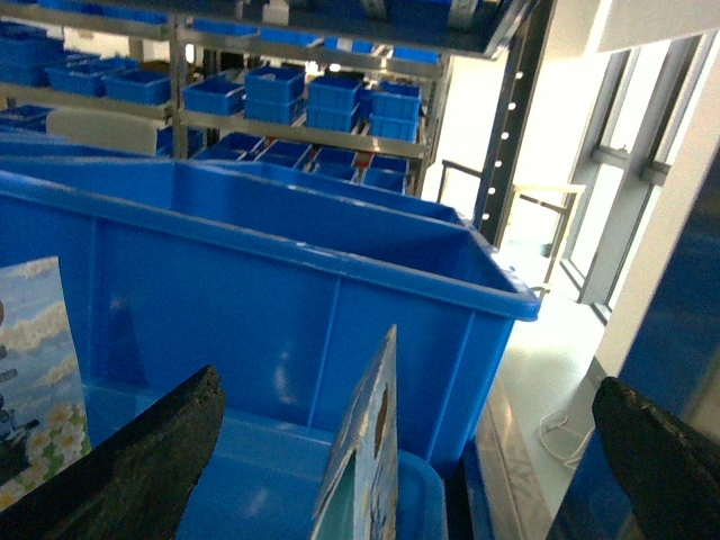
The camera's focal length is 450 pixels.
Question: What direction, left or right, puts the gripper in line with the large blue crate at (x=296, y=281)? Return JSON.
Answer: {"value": "left"}

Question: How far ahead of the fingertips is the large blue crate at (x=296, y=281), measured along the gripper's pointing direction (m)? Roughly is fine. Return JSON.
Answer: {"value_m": 0.20}

